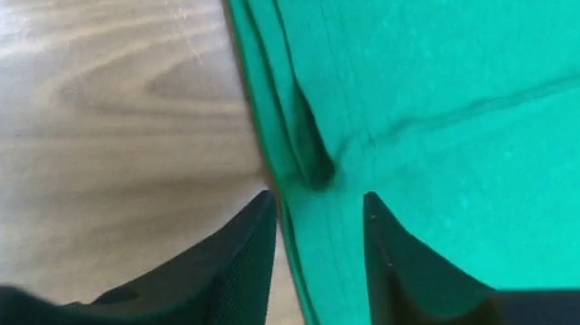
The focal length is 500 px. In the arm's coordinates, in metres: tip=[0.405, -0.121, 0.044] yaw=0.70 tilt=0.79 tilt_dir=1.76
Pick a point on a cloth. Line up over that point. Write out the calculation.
Cloth: at (487, 22)
Where the gripper would land: (292, 176)
Offset right in the picture ≈ 0.080 m
Offset up in the picture ≈ 0.052 m
Picture right, in the arm's axes = (cos(yaw), sin(yaw)) = (cos(0.70), sin(0.70)) = (0.765, 0.644)
Picture up, in the arm's axes = (-sin(yaw), cos(yaw)) = (-0.644, 0.765)
Move = offset right · picture right + offset up · picture up = 0.080 · (0.765, 0.644) + 0.052 · (-0.644, 0.765) = (0.028, 0.091) m
Goal = tip + move = (0.405, -0.121) + (0.028, 0.091) = (0.433, -0.030) m
Distance to move = √(0.028² + 0.091²) = 0.095 m
Lined up to begin with (within 0.02 m)? 0.095 ≥ 0.02, so no
